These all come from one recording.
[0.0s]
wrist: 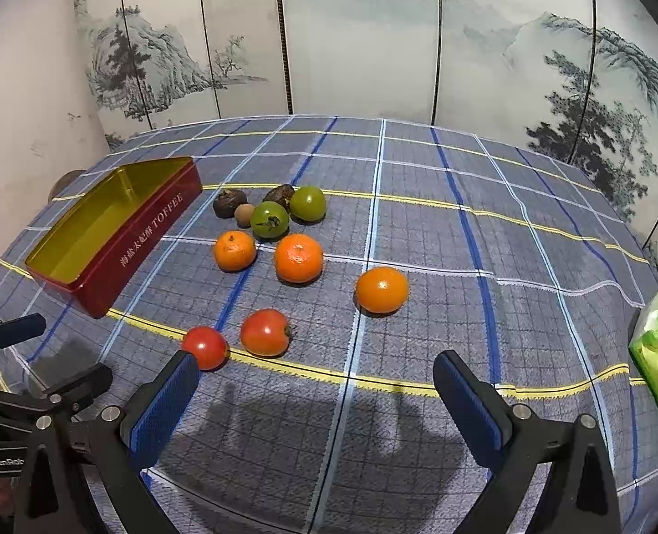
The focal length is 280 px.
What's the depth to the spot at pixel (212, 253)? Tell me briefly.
About 25.9 centimetres from the camera.
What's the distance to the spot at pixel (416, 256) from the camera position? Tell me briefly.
Approximately 25.1 centimetres.
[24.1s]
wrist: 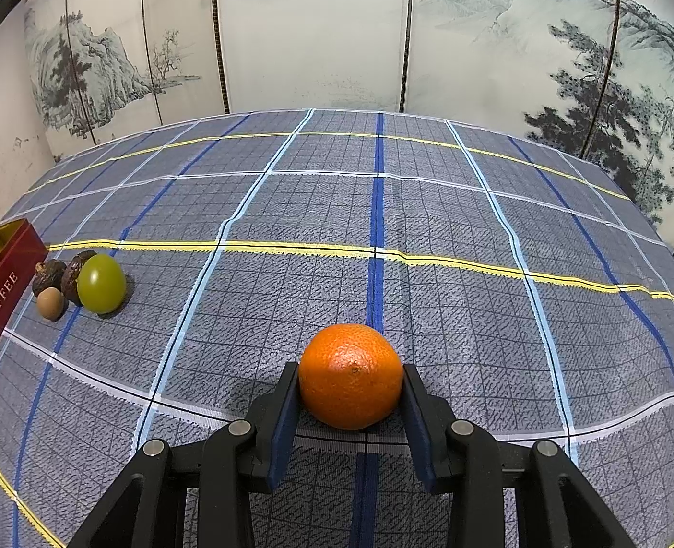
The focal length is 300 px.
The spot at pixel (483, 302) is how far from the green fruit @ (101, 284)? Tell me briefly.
Roughly 22.4 centimetres.
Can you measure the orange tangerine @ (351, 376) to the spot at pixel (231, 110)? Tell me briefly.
Close to 88.2 centimetres.
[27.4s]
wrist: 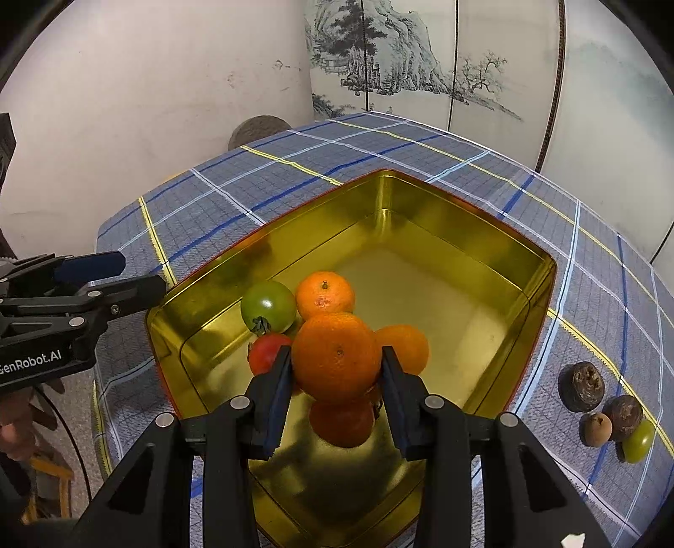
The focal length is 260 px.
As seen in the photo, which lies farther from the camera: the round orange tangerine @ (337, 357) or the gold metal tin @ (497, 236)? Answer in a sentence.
The more distant is the gold metal tin.
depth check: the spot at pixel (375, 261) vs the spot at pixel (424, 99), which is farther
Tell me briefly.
The spot at pixel (424, 99).
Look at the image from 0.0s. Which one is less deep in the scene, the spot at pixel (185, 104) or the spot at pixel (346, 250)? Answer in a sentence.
It's the spot at pixel (346, 250).
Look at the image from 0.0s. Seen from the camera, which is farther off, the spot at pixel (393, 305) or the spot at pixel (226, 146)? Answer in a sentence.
I'd go with the spot at pixel (226, 146).
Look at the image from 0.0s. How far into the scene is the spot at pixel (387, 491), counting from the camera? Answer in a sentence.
Its depth is about 12.0 centimetres.
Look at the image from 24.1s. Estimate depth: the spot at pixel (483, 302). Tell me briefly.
Estimated at 15.1 centimetres.
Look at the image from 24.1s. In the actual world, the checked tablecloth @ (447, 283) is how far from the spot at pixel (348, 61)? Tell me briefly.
70.1 centimetres
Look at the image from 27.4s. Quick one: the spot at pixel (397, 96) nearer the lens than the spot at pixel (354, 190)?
No
